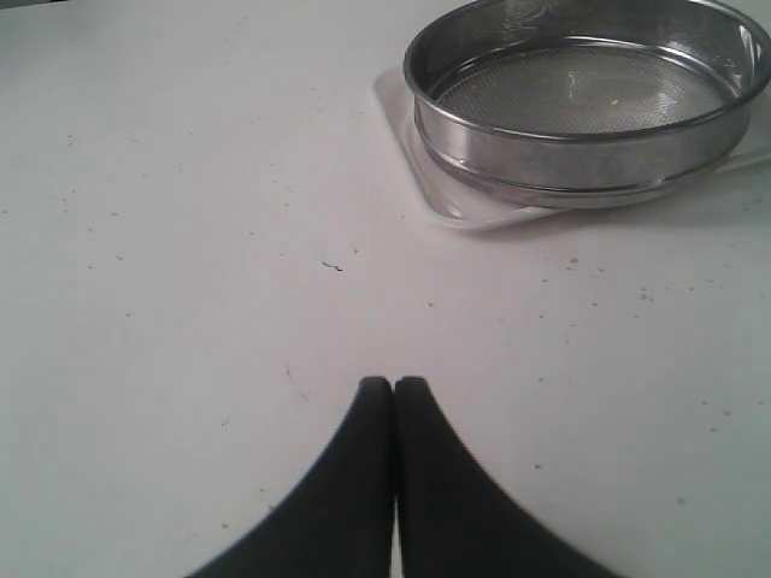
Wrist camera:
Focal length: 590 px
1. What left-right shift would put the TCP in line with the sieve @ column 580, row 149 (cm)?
Right by 9.3 cm
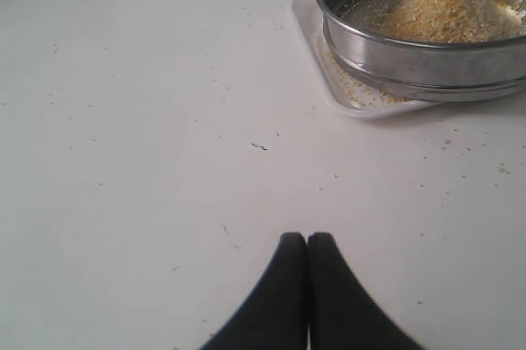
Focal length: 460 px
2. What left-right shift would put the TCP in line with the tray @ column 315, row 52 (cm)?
Right by 1.2 cm
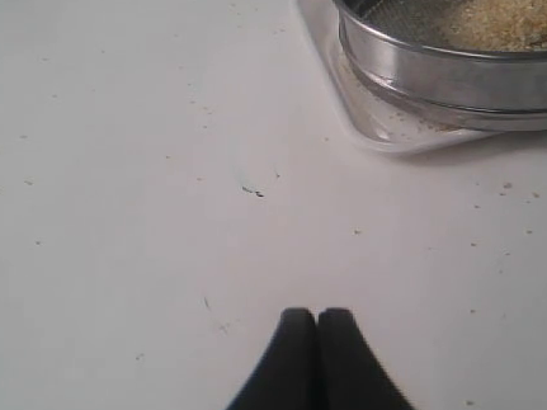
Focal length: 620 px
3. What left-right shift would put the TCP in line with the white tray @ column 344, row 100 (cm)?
Right by 2.1 cm
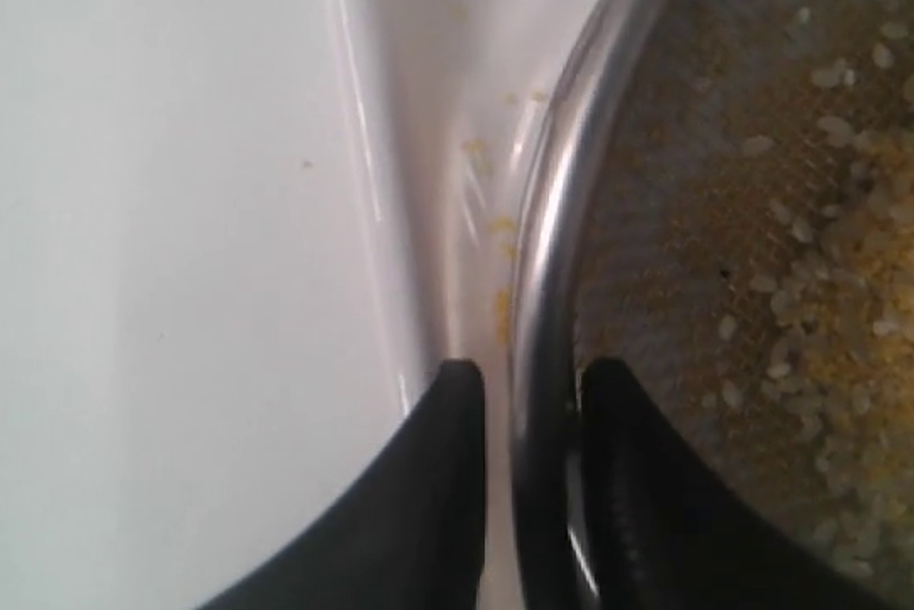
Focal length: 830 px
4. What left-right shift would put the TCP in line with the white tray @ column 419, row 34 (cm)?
Left by 1.7 cm
